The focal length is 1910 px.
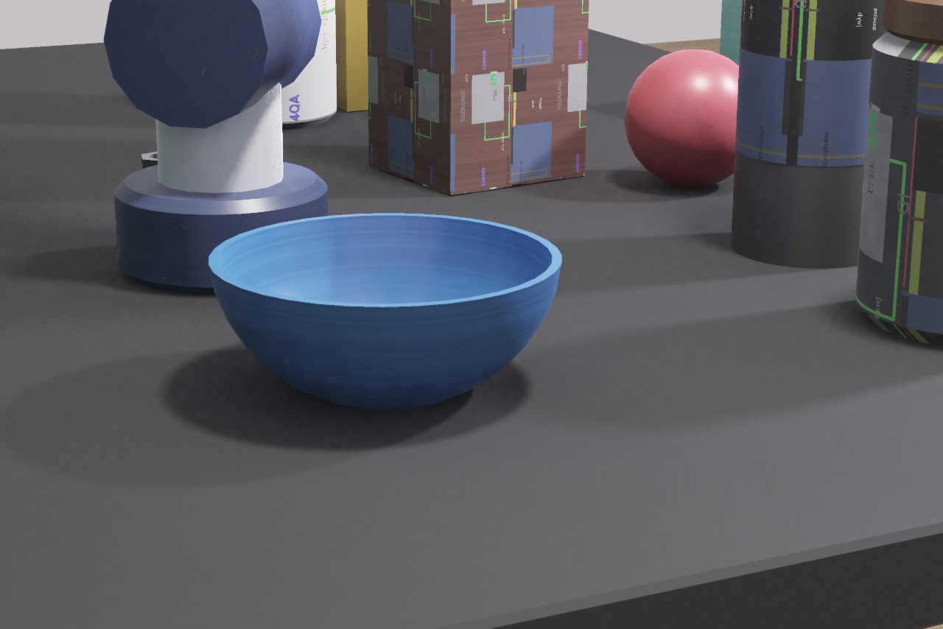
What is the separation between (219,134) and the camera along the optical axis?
0.690 m

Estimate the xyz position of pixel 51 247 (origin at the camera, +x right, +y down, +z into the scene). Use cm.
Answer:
(-16.6, -2.7, 75.7)

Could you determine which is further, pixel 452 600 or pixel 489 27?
pixel 489 27

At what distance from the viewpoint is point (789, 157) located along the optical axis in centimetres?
72.3

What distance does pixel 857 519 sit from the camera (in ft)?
1.642

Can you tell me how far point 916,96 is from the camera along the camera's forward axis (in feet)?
2.035

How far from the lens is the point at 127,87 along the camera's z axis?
680 millimetres

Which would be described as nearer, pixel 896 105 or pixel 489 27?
pixel 896 105

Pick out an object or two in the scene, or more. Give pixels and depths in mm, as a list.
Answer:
- bowl [385, 271]: 638 mm

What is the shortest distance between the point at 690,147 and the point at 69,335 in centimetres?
30.5

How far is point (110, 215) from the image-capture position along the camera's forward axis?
0.806 m

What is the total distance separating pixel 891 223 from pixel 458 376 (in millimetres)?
170

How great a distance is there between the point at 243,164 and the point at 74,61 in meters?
0.514

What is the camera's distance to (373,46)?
87.6 cm

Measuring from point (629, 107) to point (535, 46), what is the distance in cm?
5.0

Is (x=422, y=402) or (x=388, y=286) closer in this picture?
(x=422, y=402)

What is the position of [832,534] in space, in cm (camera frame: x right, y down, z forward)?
(9.3, 5.6, 49.1)

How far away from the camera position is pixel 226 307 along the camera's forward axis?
1.867ft
